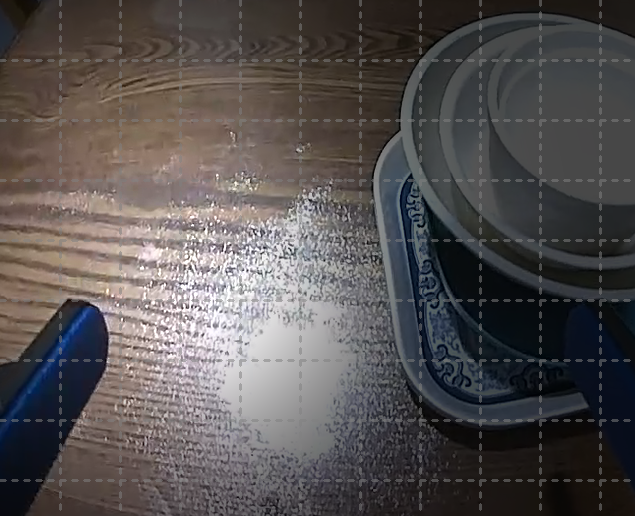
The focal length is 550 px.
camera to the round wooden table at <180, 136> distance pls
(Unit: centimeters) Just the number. 30
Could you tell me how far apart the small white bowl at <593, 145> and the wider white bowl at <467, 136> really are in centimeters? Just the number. 5
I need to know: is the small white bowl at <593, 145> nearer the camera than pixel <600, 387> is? No
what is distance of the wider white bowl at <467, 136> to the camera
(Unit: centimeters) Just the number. 20
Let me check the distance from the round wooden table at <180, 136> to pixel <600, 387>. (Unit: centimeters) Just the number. 26
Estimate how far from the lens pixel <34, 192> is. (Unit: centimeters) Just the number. 29
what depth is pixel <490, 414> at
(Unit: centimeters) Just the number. 20
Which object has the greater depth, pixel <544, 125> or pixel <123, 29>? pixel <123, 29>
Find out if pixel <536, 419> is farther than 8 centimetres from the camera Yes
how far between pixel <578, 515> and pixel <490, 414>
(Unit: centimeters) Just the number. 6
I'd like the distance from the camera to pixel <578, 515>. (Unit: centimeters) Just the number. 19
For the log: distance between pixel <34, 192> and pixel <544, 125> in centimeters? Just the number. 27
